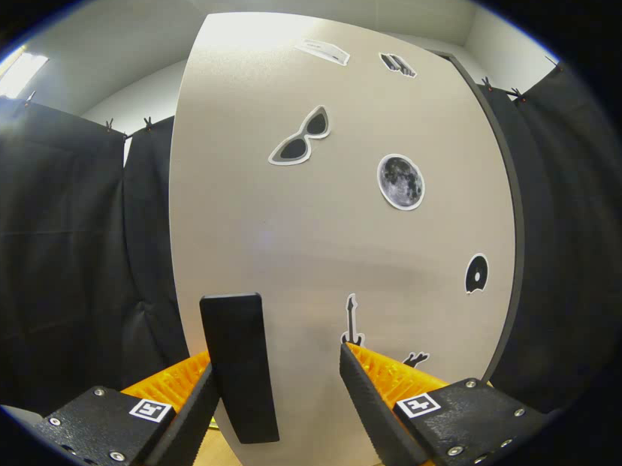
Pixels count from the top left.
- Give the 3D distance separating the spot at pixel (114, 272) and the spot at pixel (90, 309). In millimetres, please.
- approx 221 mm
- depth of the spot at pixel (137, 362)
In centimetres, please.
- I'd estimate 68.6 cm.
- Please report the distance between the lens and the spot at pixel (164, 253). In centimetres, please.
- I'd estimate 88.3 cm.
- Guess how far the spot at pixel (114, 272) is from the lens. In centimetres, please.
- Estimated at 76.2 cm.
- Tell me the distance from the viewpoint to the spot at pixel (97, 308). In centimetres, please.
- Roughly 62.9 cm.
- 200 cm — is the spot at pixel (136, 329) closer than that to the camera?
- yes
